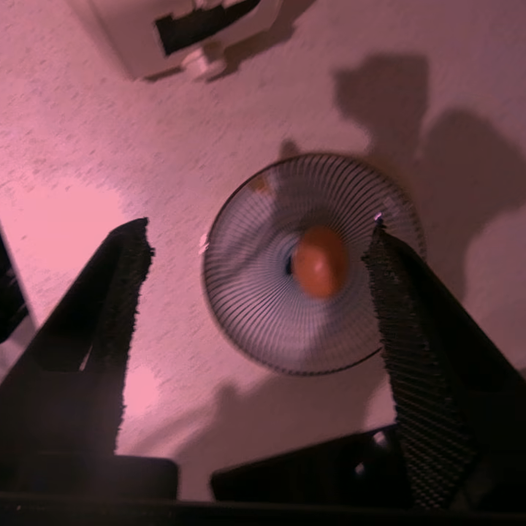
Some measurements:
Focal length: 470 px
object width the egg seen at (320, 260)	4.3 centimeters
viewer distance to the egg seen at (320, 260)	35.5 centimeters
